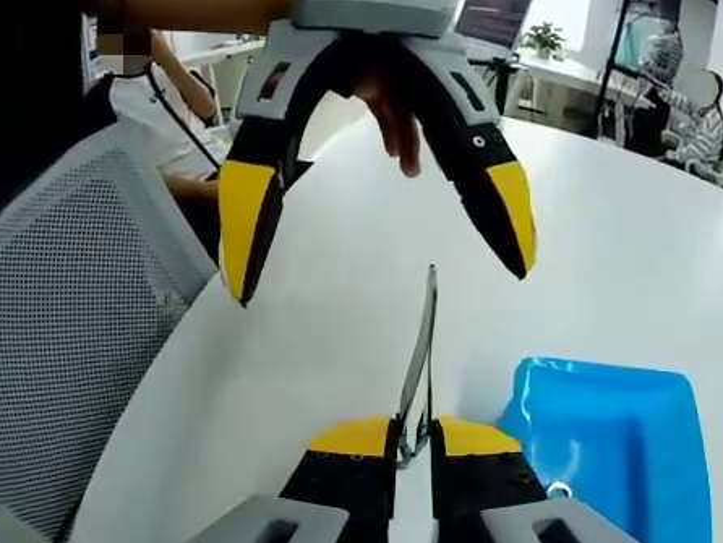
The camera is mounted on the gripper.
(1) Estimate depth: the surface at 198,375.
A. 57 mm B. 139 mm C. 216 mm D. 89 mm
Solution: C
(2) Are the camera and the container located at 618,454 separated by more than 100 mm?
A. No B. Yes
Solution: B
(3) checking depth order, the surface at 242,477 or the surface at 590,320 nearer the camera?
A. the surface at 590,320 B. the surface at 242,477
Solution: B
